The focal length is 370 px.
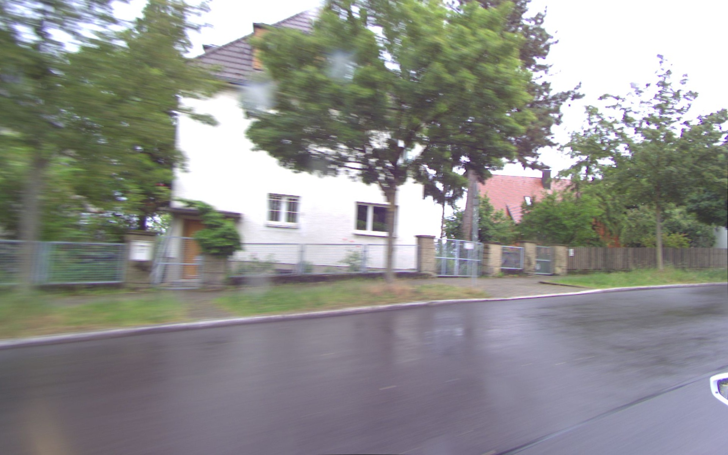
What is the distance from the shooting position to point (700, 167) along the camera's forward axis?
41.0 feet

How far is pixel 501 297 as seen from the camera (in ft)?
31.0

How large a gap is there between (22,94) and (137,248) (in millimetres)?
5207

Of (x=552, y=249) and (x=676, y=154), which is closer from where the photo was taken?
(x=676, y=154)

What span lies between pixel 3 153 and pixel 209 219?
15.6 feet

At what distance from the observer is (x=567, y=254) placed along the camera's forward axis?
17108mm

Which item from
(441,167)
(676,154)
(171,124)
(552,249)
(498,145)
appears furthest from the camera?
(552,249)

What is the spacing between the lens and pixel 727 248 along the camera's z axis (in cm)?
2010

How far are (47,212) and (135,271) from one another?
3.36 m

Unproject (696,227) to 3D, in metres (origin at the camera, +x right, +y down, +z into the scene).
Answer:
(18.30, -0.15, 20.70)

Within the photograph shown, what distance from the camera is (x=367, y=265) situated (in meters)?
15.1

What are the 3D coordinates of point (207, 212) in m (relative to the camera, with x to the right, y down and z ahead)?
(-4.45, -0.46, 10.42)

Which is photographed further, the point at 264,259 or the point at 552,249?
the point at 552,249

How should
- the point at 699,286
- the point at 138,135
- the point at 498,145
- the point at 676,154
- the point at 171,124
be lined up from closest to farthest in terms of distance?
the point at 138,135 → the point at 171,124 → the point at 498,145 → the point at 699,286 → the point at 676,154

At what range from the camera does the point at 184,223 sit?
45.0ft

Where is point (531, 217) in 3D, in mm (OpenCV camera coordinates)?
(8040, -616, 18282)

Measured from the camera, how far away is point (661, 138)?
12.8m

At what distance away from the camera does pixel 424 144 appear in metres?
9.54

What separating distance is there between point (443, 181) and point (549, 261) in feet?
27.2

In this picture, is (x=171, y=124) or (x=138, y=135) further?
(x=171, y=124)

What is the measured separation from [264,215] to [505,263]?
10817 millimetres

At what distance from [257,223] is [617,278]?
12847 mm

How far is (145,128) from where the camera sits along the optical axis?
6324mm
